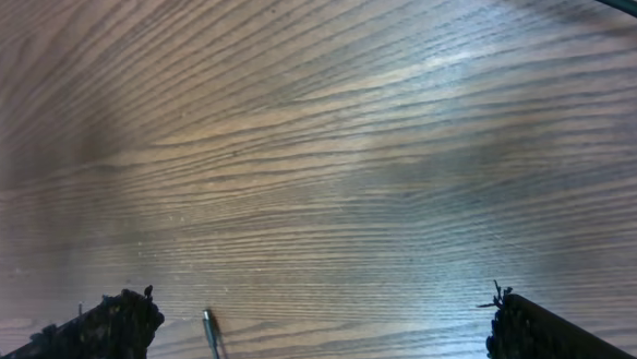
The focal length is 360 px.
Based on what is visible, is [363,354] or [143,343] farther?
[363,354]

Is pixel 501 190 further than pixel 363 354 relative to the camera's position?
No

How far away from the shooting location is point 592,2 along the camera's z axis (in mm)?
159

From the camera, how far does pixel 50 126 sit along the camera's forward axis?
341 mm

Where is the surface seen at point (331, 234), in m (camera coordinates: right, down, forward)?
(0.009, 0.038, 0.246)

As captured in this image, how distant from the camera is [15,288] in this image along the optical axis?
46.4 cm

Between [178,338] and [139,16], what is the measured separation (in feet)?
0.945

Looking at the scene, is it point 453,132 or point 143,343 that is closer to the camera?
point 143,343

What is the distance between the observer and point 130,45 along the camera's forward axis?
276 mm

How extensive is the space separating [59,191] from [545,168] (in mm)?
425

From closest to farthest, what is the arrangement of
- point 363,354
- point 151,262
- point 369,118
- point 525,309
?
1. point 525,309
2. point 369,118
3. point 363,354
4. point 151,262

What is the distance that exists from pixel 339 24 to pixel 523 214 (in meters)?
0.151

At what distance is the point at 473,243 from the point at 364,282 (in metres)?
0.078

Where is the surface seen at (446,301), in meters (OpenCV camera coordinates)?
(0.082, 0.078, 0.224)

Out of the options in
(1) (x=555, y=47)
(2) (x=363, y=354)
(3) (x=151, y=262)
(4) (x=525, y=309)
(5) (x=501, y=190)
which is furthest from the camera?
(3) (x=151, y=262)

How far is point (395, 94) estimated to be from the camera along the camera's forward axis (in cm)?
20.5

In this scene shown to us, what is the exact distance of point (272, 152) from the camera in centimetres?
24.9

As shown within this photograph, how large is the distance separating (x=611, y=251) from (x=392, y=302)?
0.421 ft

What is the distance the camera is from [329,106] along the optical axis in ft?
0.733

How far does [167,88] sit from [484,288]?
262 millimetres

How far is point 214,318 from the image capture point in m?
0.317

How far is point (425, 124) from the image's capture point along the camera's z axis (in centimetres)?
20.3

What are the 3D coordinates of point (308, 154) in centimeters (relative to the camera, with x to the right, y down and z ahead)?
(-0.7, -1.7, 23.8)
